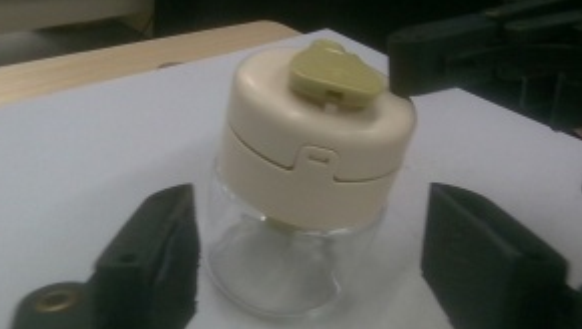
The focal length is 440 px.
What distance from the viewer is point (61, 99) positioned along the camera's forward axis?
34.1 centimetres

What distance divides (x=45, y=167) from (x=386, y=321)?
0.755ft

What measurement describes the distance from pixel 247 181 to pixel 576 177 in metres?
0.378

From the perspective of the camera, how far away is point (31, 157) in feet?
0.910

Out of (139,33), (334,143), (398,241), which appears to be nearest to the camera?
(334,143)

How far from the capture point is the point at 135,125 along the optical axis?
0.334 meters

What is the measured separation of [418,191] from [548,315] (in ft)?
0.916

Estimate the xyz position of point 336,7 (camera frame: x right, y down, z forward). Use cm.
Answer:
(7.7, -27.0, 77.0)

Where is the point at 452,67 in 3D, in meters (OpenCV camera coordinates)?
(0.062, -0.037, 0.173)

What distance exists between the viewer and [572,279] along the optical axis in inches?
11.73

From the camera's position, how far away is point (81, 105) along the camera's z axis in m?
0.340

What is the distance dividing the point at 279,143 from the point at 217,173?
0.150 ft

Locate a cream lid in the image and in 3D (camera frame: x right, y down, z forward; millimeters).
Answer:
(316, 123), at (9, -14, 157)

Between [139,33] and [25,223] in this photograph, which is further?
[139,33]

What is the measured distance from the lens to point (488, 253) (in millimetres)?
79

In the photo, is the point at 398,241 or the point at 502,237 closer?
the point at 502,237

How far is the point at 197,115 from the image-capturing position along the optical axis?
1.207 feet

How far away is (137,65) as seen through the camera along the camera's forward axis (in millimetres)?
468
